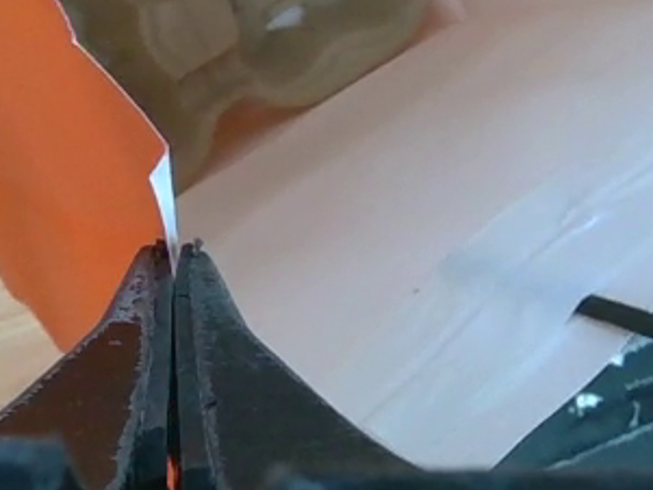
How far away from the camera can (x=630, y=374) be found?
1.717ft

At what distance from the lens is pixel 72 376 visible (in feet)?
0.297

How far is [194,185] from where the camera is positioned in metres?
0.394

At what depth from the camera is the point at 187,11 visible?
1.283 ft

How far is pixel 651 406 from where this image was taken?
0.531 metres

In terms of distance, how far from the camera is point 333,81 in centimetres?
42.0

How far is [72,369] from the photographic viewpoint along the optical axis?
92 millimetres
